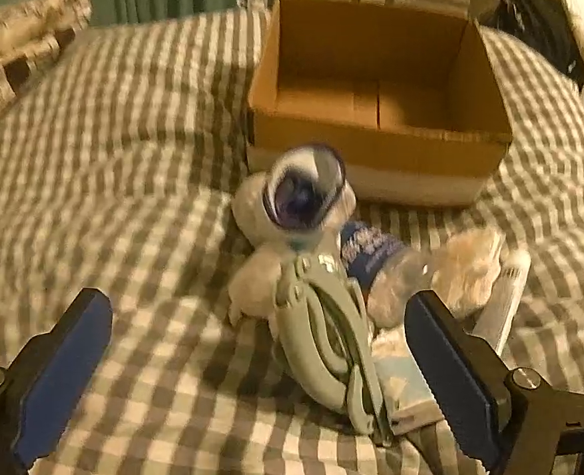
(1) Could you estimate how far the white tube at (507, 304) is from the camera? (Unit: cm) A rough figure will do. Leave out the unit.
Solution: 24
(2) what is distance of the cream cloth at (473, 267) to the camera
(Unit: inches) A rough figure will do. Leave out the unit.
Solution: 10
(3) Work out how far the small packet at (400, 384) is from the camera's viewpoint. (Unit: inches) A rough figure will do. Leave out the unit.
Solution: 8
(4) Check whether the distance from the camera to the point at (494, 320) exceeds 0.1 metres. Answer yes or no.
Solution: Yes
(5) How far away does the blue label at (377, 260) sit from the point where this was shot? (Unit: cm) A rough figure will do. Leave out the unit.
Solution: 28
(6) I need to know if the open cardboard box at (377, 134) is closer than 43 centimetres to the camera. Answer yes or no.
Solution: Yes
